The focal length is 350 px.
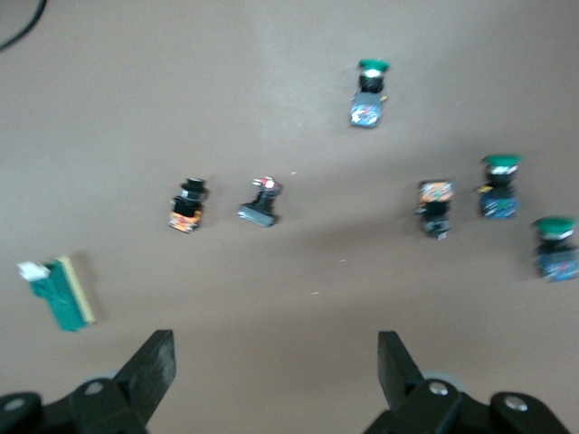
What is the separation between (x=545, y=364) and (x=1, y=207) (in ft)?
2.884

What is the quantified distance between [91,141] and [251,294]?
33.3 centimetres

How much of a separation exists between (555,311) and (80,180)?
2.370ft

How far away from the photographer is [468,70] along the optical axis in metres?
0.428

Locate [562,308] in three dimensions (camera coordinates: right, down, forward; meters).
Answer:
(0.375, 0.126, 0.481)

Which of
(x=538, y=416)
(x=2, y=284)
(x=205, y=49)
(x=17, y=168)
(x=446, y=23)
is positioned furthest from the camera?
(x=2, y=284)

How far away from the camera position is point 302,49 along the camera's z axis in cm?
45.0

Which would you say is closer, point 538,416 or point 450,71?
point 538,416

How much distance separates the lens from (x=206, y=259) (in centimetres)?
54.1

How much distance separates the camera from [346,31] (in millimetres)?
437

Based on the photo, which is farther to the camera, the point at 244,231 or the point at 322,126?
the point at 244,231

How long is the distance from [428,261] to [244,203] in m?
0.271

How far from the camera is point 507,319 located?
19.51 inches

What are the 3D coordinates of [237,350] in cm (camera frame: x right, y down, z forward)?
(-8.9, 21.7, 57.2)

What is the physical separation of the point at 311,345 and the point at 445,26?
47.9 centimetres

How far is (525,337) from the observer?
49.8 centimetres

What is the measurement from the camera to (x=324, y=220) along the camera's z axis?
49.9 centimetres

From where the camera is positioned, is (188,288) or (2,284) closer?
(188,288)

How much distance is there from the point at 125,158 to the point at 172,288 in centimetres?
21.5

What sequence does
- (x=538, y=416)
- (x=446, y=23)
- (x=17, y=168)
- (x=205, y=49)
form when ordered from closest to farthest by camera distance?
(x=538, y=416) → (x=446, y=23) → (x=205, y=49) → (x=17, y=168)

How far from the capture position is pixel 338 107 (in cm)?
46.0

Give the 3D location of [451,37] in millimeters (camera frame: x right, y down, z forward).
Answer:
(195, -220, 423)

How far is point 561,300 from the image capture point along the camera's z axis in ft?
1.570
